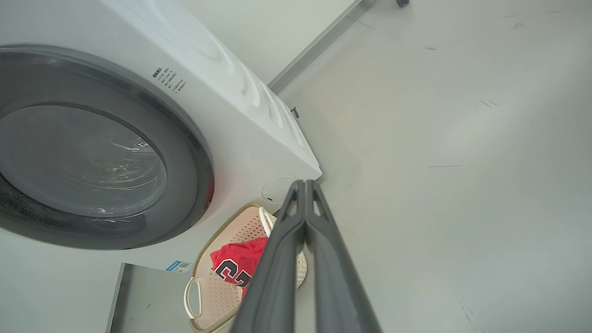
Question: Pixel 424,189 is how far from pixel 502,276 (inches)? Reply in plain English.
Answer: 7.5 inches

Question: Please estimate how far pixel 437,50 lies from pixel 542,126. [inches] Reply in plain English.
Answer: About 13.9 inches apart.

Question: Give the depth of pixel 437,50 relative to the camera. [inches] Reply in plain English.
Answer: That's 23.8 inches.

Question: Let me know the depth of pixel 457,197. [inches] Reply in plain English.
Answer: Somewhere near 16.3 inches.

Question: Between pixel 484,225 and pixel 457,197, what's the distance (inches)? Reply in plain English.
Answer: About 2.6 inches apart.

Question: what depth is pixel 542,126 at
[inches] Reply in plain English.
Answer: Close to 14.7 inches.

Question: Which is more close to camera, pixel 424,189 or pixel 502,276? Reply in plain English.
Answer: I'd say pixel 502,276.

